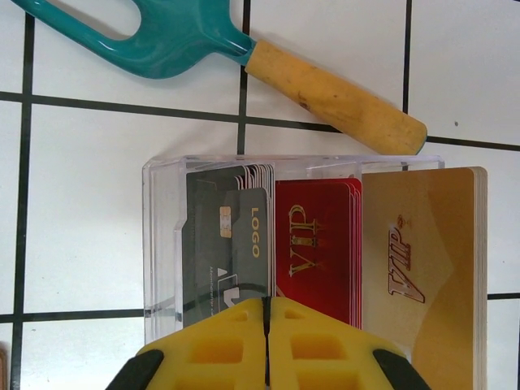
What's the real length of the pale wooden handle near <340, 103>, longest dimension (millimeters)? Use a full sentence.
The real-world length of the pale wooden handle near <340, 103> comes to approximately 99 mm.
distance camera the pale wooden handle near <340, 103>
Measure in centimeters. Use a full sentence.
The pale wooden handle near <340, 103> lies at roughly 15.9 cm from the camera.
